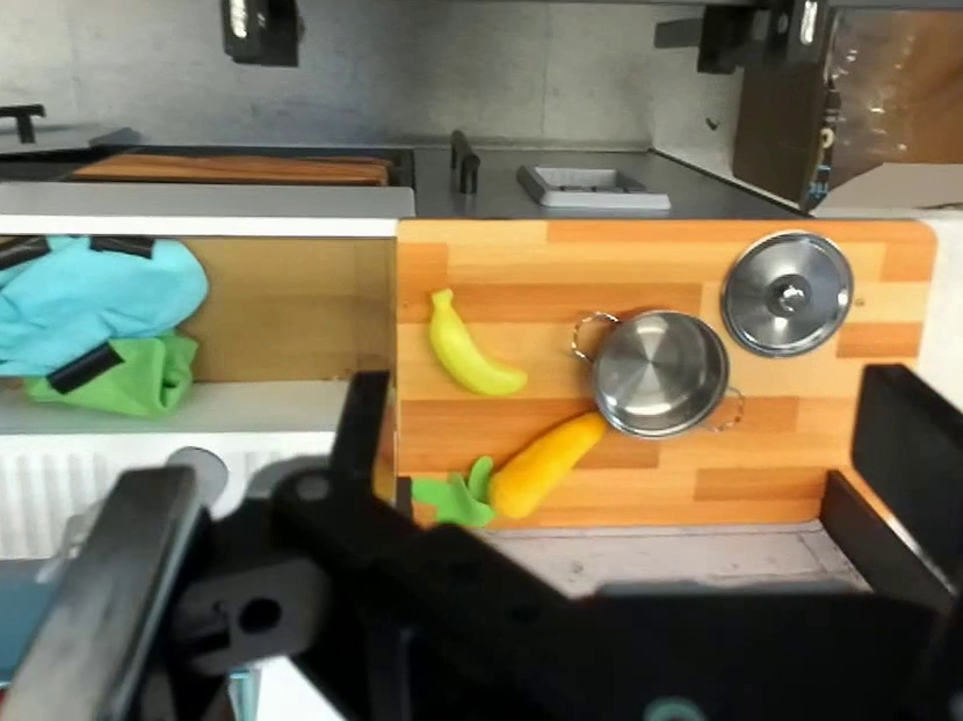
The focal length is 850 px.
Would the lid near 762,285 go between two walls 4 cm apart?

no

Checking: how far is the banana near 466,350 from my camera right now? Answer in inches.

about 23.6 in

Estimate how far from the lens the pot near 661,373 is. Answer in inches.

about 25.0 in

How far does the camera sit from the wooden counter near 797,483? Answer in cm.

about 67.7 cm

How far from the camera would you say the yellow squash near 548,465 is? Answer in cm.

about 63.1 cm

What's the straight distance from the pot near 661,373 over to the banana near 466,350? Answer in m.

about 0.151 m

